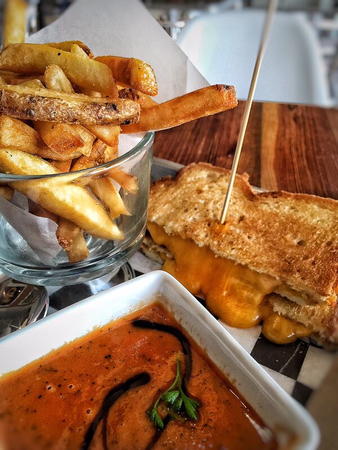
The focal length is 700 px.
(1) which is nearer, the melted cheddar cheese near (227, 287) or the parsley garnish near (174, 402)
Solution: The parsley garnish.
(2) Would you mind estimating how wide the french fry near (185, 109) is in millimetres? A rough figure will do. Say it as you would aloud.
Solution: Thirteen millimetres.
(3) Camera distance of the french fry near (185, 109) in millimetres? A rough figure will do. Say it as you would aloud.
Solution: Three hundred fifty-two millimetres.
